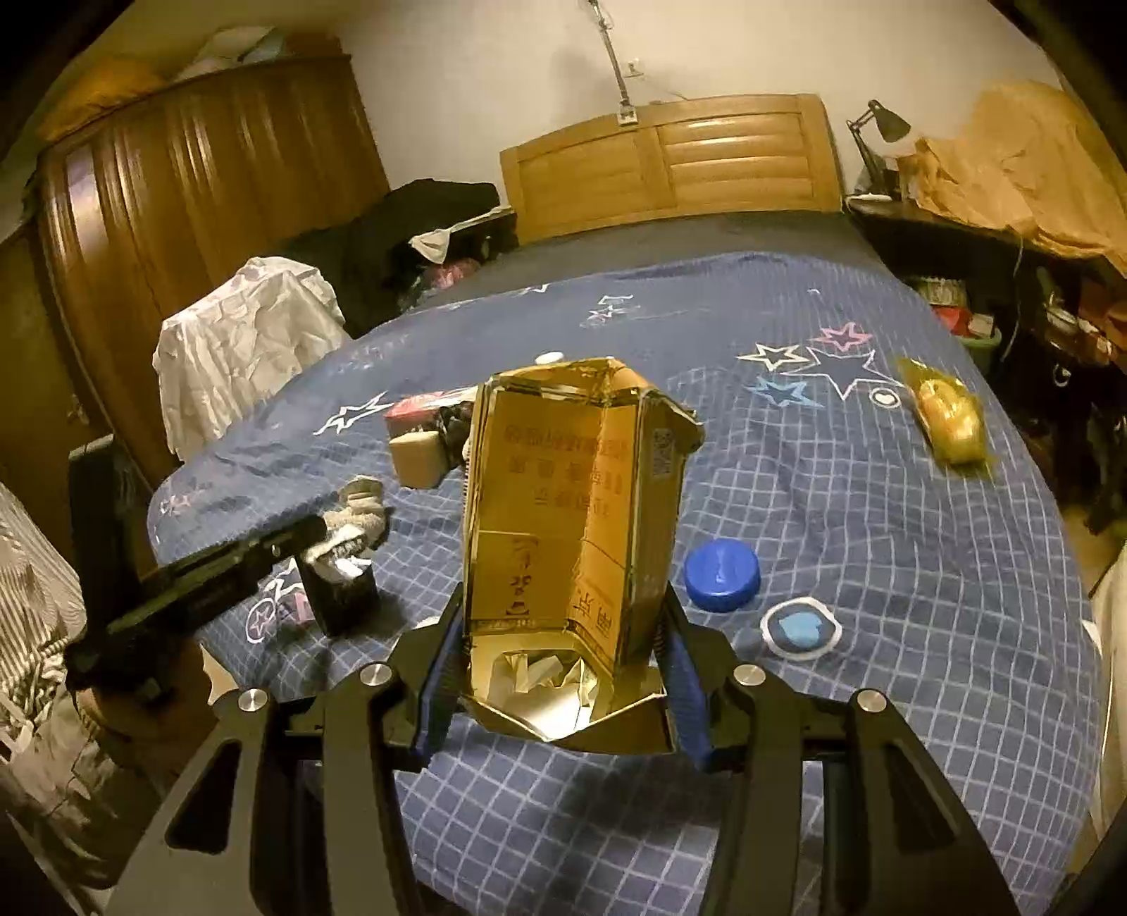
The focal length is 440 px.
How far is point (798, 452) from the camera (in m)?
0.261
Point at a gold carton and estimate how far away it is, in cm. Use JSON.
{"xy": [581, 449], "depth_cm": 10.1}
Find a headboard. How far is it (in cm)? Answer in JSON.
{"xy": [722, 153], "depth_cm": 126.6}
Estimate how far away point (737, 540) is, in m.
0.211
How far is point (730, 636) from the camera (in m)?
0.168
